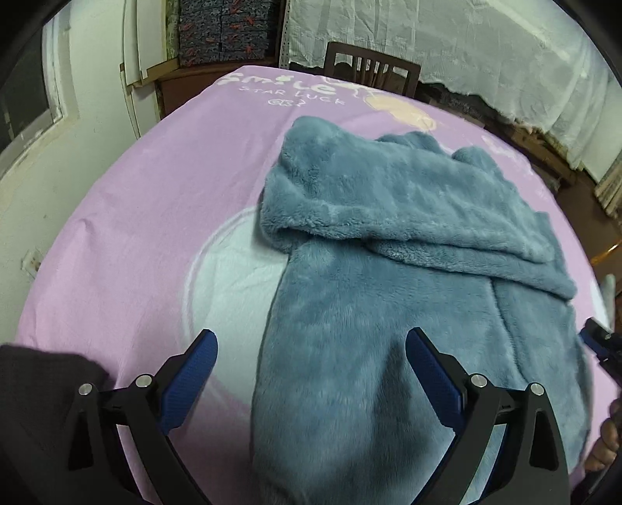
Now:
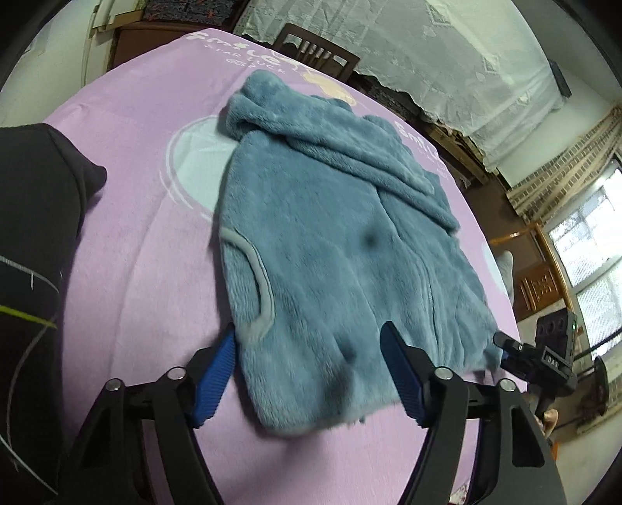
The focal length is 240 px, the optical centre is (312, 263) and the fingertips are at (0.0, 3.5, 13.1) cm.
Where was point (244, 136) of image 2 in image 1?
[292, 253]
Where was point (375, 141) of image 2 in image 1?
[482, 200]
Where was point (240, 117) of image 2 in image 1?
[278, 225]
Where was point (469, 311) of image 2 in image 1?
[572, 423]
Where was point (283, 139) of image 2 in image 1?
[354, 242]
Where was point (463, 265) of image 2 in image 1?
[577, 350]
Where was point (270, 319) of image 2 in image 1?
out of view
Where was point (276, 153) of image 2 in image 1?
[345, 274]
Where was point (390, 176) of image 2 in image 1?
[508, 258]
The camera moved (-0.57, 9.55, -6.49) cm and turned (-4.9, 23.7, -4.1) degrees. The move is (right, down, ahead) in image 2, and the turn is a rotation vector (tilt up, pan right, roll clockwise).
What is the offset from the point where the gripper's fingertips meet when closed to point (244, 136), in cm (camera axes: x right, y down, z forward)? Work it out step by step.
Match in image 1: (292, 253)
Lens distortion: too large to triangulate
Depth by eye ≈ 18.7 cm
Right of the camera ≈ -6.1 cm
Down from the camera ≈ -11.4 cm
From the fingertips = (right, down, depth) - fingertips = (-6.1, -11.4, 18.7) - (0.0, 3.5, 13.1) = (-6.1, -14.9, 5.6) cm
Would the fingertips close on that exact spot? no
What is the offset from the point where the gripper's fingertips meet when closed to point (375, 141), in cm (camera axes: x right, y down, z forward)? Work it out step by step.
Match in image 1: (482, 200)
Lens distortion: too large to triangulate
Depth by eye ≈ 28.0 cm
Right of the camera ≈ 8.3 cm
Down from the camera ≈ -16.2 cm
From the fingertips = (right, down, depth) - fingertips = (8.3, -16.2, 28.0) - (0.0, 3.5, 13.1) = (8.3, -19.7, 14.9) cm
Would the fingertips close on that exact spot? no
